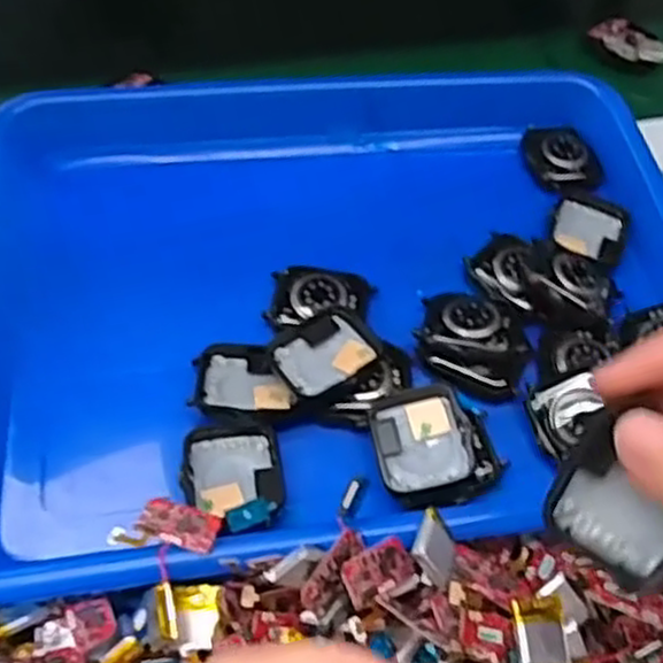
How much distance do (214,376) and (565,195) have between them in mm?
200

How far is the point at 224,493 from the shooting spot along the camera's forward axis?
324mm

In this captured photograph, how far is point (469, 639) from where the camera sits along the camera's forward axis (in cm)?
27.1

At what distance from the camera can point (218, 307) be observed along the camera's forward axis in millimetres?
420

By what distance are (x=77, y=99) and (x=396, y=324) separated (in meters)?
0.194

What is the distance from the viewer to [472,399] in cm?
35.6

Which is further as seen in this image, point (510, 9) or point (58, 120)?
point (510, 9)

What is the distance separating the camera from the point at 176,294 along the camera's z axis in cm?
41.3

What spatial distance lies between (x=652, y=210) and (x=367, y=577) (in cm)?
23.3

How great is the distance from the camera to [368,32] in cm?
213.6

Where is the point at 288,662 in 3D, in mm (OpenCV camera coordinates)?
(-10, 76, 200)

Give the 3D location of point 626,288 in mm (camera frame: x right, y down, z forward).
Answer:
(142, -21, 395)

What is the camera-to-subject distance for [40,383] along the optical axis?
1.159ft

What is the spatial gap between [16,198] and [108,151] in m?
0.055

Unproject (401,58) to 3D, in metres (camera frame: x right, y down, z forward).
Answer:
(0.186, -0.729, 2.158)

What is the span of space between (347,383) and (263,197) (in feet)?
0.502

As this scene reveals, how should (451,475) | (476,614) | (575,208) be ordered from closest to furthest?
(476,614) < (451,475) < (575,208)

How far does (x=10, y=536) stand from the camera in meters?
0.312

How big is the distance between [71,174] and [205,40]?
1795mm

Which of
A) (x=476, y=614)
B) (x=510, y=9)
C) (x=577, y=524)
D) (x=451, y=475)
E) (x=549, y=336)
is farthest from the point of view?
(x=510, y=9)

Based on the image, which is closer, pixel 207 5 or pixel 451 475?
pixel 451 475

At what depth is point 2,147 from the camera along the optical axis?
38.0cm

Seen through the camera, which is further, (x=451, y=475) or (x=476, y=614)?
(x=451, y=475)
